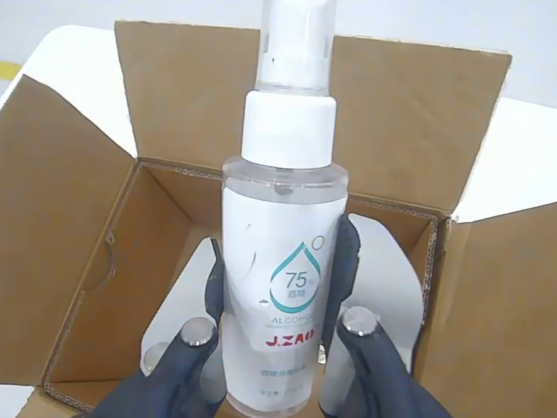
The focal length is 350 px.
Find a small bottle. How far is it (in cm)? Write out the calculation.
Pixel: (286, 189)
Endpoints: (222, 193), (346, 197)
Size in the image = √((346 − 222)² + (197 − 193)²) = 124 px
Actual size ≈ 3.8 cm
Depth = focal length × actual size / size in the image = 350 × 3.8 / 124 = 10.7 cm
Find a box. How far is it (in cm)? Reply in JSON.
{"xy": [60, 242], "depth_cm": 29.1}
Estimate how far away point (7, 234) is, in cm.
25.3
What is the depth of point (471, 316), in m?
0.233
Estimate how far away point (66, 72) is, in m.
0.562
